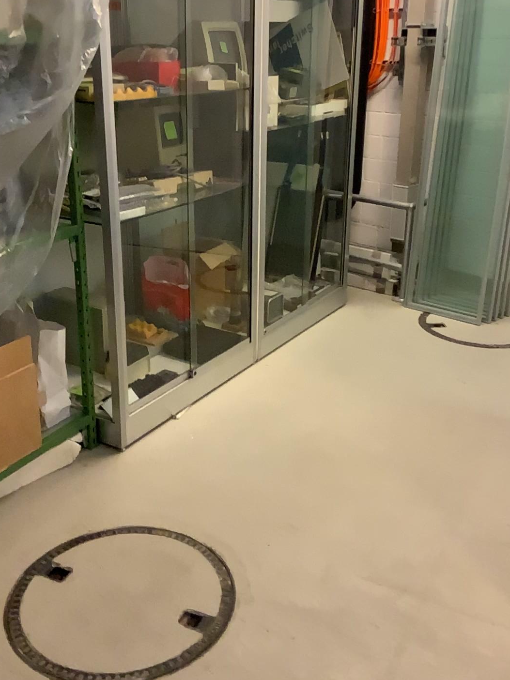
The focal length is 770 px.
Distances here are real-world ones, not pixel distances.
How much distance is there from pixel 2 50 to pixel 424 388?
228 centimetres

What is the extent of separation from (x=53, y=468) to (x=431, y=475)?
1.37m

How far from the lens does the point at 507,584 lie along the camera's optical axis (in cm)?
231

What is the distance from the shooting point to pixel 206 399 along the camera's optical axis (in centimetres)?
339

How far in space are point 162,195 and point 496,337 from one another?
1.99 metres

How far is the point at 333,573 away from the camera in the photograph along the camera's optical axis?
2.36m

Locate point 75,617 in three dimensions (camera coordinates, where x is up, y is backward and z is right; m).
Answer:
(-0.76, -2.18, -0.49)

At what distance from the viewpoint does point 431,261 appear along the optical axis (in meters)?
4.89

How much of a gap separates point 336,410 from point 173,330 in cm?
89

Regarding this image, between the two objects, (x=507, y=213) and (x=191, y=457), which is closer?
(x=191, y=457)

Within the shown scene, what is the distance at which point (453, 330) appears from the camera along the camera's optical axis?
4.14 m

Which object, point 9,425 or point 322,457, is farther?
point 322,457

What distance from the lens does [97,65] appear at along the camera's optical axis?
2.56 metres

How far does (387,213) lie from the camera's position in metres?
4.73

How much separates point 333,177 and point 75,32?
97.3 inches

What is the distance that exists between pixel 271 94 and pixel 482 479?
185 cm

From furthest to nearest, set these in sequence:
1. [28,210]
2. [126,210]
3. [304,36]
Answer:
1. [304,36]
2. [126,210]
3. [28,210]

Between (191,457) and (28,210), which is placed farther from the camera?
(191,457)

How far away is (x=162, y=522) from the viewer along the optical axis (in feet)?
8.49

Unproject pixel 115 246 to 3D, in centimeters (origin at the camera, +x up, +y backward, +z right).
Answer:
(35, -287, -52)

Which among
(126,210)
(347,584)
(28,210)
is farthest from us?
(126,210)

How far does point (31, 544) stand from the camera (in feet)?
8.08

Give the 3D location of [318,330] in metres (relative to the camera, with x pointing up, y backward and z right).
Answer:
(0.05, -4.17, 0.34)
